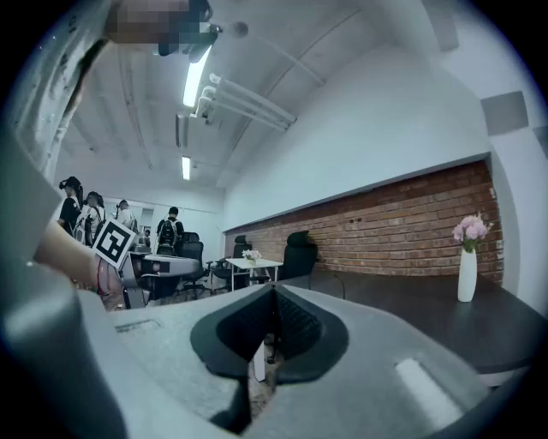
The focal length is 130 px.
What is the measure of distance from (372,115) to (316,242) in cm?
134.4

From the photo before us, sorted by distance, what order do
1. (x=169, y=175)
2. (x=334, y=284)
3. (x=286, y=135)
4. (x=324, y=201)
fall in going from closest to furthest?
(x=334, y=284) → (x=324, y=201) → (x=286, y=135) → (x=169, y=175)

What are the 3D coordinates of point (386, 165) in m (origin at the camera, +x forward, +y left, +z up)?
(0.715, -0.808, 0.386)

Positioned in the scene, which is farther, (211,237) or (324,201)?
(211,237)

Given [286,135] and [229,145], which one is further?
[229,145]

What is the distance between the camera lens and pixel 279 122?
1.773 m

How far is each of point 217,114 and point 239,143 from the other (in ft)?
2.685

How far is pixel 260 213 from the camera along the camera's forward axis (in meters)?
2.220

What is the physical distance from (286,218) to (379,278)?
1.338 metres

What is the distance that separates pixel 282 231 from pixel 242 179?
2173mm

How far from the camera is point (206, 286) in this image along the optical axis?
254.6 centimetres

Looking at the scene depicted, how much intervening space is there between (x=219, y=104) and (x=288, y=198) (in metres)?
1.684

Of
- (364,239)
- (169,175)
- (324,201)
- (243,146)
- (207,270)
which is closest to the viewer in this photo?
(364,239)

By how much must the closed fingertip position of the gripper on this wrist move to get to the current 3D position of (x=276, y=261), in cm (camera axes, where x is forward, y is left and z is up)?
(179.5, -4.0, -58.6)

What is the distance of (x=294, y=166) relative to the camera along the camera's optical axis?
5.285 feet

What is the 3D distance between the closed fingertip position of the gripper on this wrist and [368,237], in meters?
1.119

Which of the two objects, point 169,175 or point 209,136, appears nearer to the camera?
point 209,136

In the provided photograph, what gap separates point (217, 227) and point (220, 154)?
2580mm

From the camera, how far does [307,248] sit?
1292mm

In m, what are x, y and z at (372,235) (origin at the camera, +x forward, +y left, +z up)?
(0.884, -0.790, -0.125)

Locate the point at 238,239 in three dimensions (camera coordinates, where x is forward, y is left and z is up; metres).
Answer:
(2.840, 0.801, -0.450)

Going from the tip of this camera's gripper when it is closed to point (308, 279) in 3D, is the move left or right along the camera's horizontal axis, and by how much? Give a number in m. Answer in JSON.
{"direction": "right", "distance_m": 0.255}

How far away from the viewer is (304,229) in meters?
1.526

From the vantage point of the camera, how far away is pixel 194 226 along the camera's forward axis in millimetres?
4112

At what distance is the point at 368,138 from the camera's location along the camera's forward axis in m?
0.824

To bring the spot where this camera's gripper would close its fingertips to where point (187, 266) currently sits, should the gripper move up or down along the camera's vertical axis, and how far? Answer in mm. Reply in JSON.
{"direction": "down", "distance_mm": 36}

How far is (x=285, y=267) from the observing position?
147.4 centimetres
